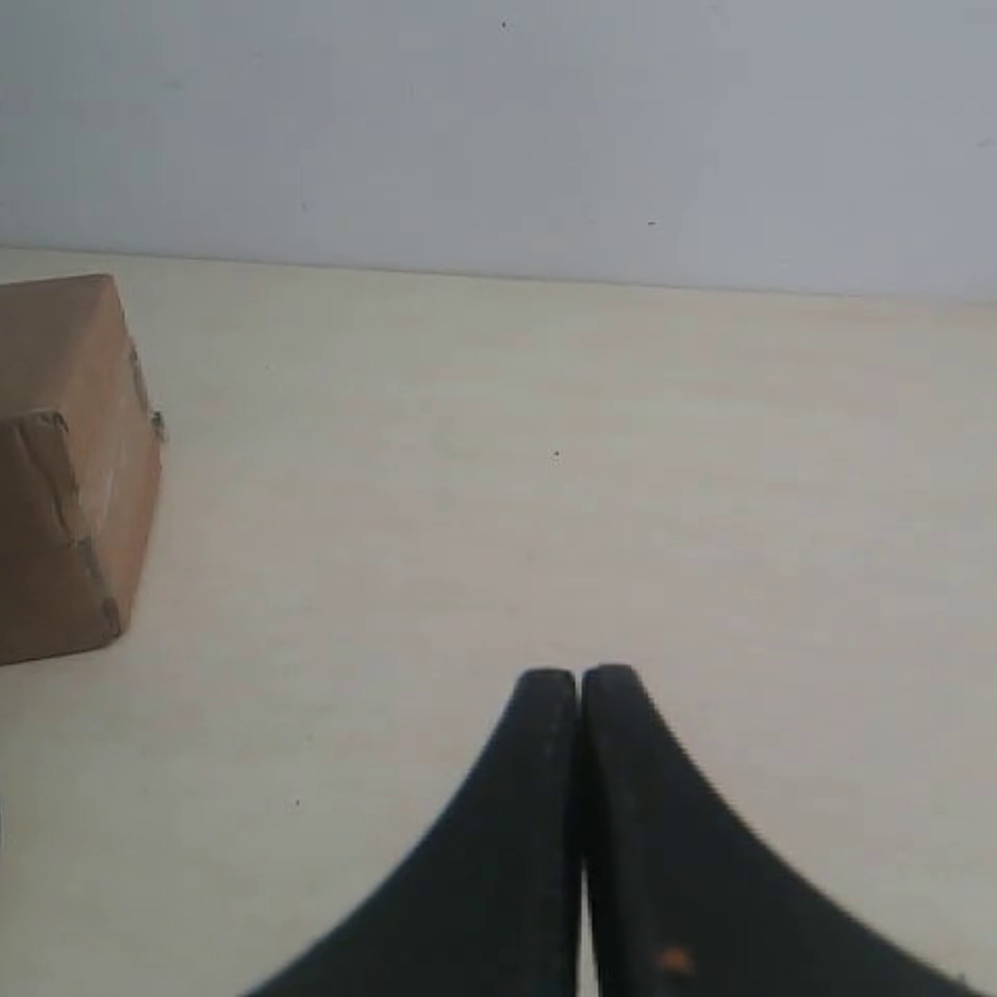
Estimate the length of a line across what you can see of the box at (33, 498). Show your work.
Physical span ≈ 15.8 cm
Opposite edges: (33, 281), (33, 657)
Apparent span = 657 - 281 = 376 px
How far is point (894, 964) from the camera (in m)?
0.063
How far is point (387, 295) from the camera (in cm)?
67.4
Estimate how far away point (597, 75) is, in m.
0.608
